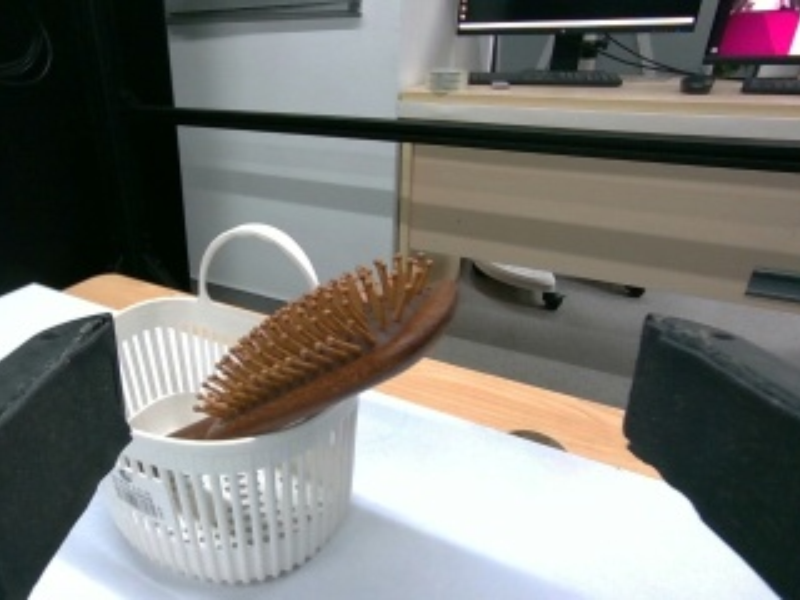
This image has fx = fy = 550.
[request] What's the depth of the brown wooden hairbrush near (353, 331) in this frame?
A: 83.9 cm B: 40.6 cm C: 19.7 cm D: 9.5 cm
[reply] C
[request] Compute the real length of the brown wooden hairbrush near (353, 331).
A: 26.7 cm B: 12.4 cm
[reply] B
[request] Quick one: depth of the basket near (226, 506)?
A: 15.5 cm B: 6.4 cm C: 24.1 cm D: 10.0 cm
[reply] C
